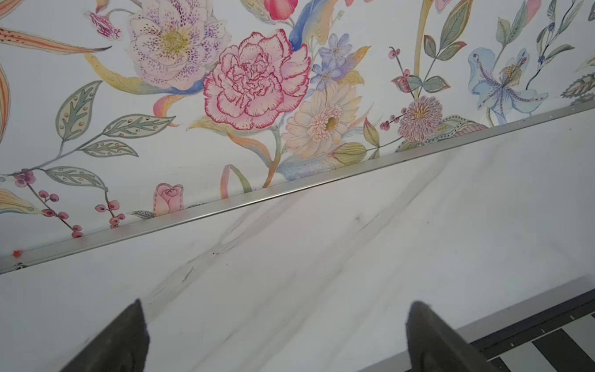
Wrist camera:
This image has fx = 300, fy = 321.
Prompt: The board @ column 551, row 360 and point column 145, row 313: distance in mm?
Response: 402

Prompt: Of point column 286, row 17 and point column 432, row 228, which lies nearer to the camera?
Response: point column 286, row 17

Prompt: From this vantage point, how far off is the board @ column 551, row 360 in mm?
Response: 295

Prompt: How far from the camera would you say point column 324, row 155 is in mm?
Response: 519

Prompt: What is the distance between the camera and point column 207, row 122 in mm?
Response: 412

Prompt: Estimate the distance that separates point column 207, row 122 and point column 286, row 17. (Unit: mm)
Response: 171

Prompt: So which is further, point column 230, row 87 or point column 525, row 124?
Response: point column 525, row 124

